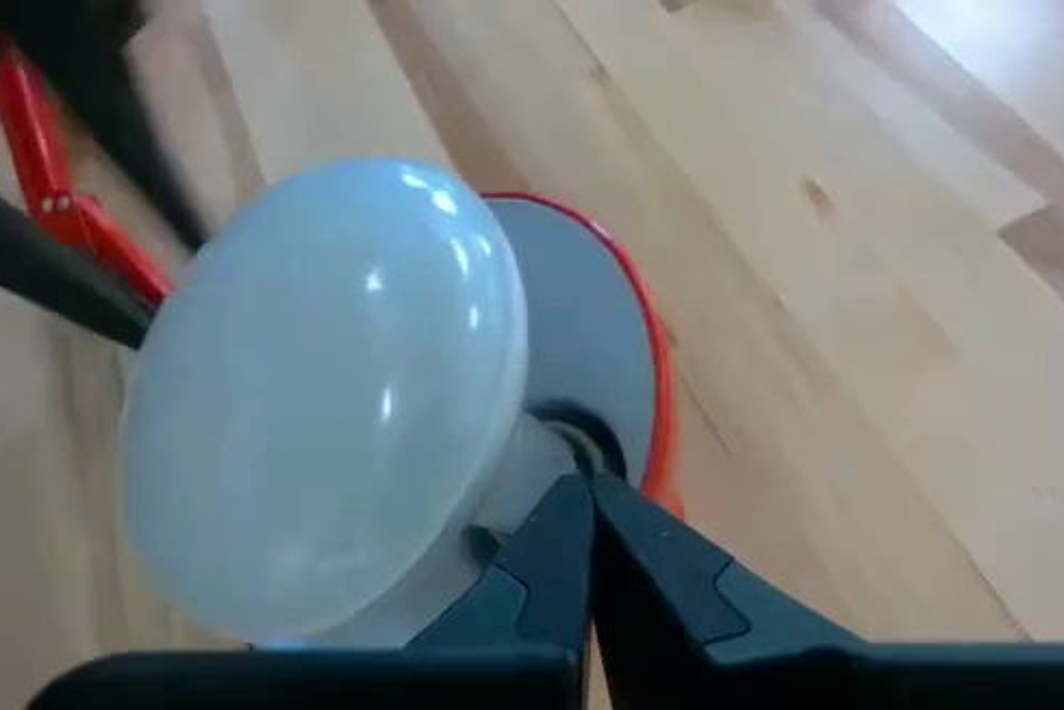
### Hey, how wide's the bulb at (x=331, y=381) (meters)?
About 0.089 meters, judging by the image.

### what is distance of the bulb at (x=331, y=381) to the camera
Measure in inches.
4.8 inches from the camera.

